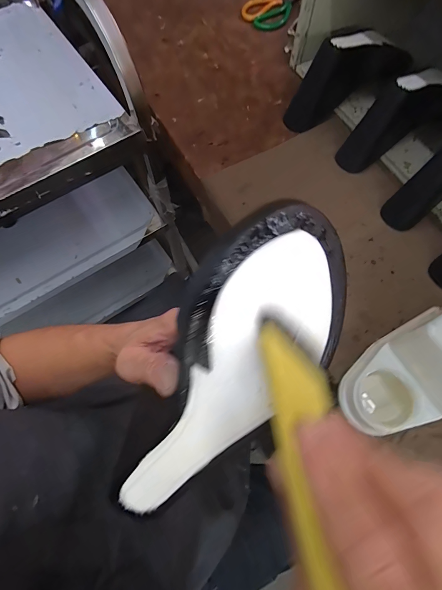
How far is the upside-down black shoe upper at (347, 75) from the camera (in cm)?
54.3
